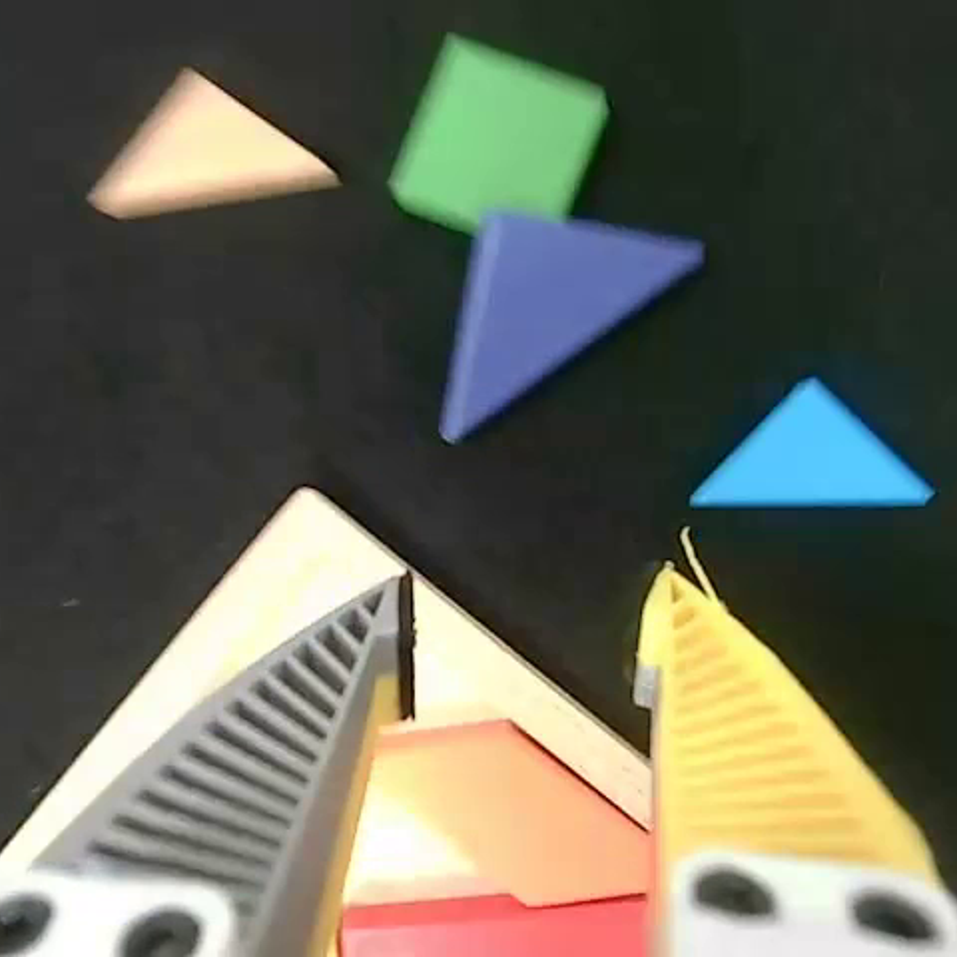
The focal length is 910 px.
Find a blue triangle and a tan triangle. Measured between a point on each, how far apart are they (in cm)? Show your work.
Blue triangle: at (551, 284), depth ≈ 17.5 cm
Tan triangle: at (202, 150), depth ≈ 18.3 cm
Difference across the image ≈ 7.5 cm
Depth difference = 18.3 − 17.5 = 0.8 cm
Straight-line distance = √(difference across the image² + depth difference²) = √(7.5² + 0.8²) = 7.5 cm
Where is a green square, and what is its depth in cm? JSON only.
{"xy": [507, 128], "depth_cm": 17.2}
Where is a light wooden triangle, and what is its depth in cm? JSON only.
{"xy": [312, 559], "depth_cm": 17.8}
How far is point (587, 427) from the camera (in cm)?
17.9
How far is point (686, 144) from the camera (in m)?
0.181
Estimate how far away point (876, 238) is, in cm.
17.9
